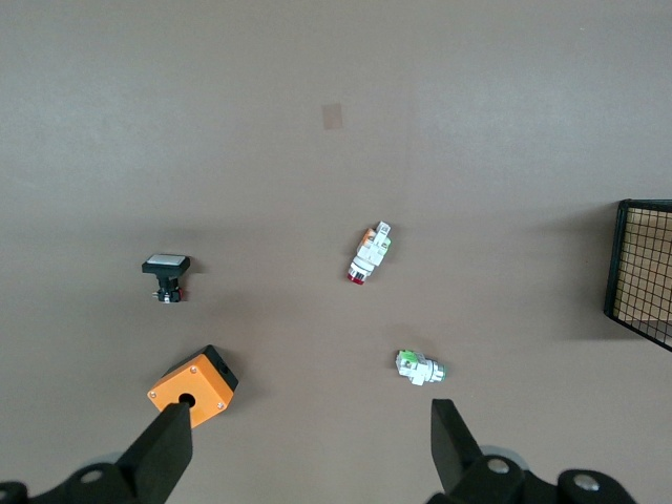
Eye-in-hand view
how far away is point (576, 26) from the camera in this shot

47.2 cm

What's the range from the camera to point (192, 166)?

51.0 cm

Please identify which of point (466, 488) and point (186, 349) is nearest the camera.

Point (466, 488)

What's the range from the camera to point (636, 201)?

49.0 cm

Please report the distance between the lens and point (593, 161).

50.4 cm

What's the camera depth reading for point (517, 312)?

54.7 cm

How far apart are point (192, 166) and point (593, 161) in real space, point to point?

50.2 cm

